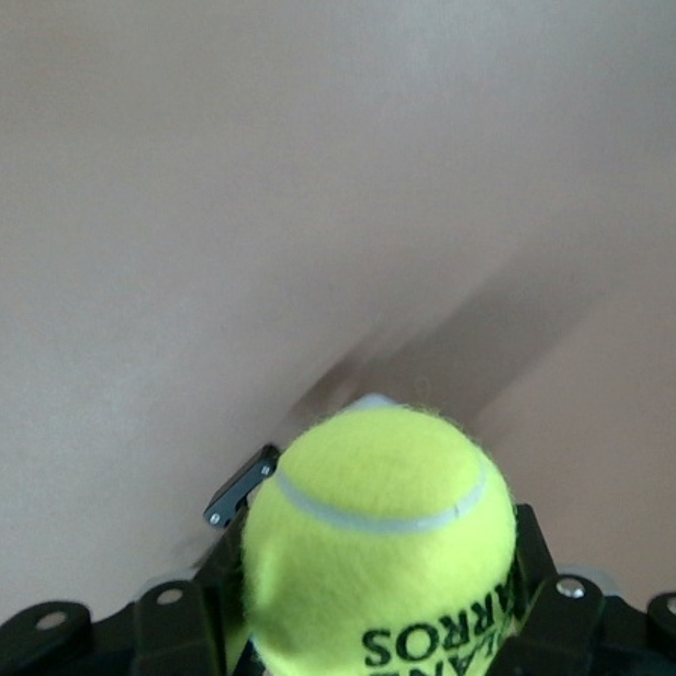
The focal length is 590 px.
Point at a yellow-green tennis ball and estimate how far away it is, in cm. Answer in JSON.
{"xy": [378, 536], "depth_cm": 11.5}
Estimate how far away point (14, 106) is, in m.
0.40
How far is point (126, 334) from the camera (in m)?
0.45
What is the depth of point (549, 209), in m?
0.44
